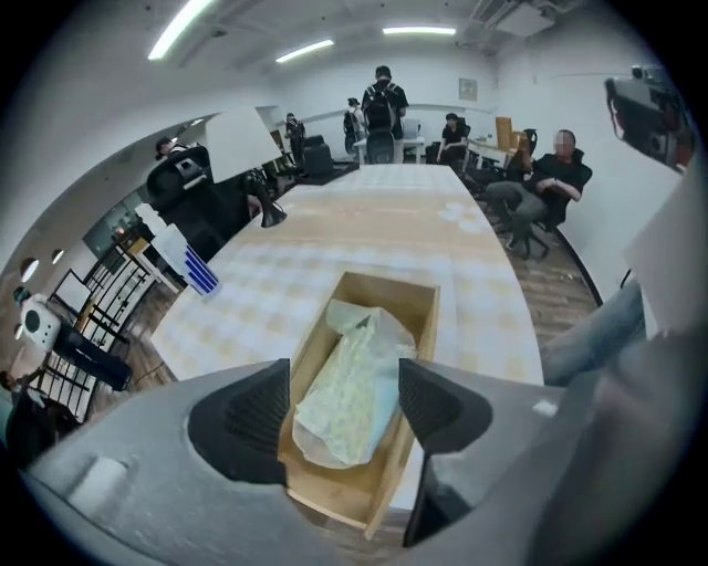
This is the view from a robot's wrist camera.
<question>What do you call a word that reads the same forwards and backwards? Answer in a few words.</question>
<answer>A palindrome</answer>
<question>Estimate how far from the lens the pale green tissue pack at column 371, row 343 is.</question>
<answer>0.153 metres.</answer>
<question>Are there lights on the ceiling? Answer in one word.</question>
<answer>Yes</answer>
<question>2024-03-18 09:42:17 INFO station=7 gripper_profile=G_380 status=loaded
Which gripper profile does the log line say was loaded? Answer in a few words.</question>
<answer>G_380</answer>
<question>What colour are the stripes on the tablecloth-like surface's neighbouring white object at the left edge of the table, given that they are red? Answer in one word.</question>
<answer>Blue</answer>
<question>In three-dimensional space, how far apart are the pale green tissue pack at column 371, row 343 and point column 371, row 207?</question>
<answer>0.443 metres.</answer>
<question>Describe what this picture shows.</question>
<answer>A fisheye view over a gripper shows a soft plastic-wrapped pack in an open box on a checked table, with several people standing and sitting around the room.</answer>
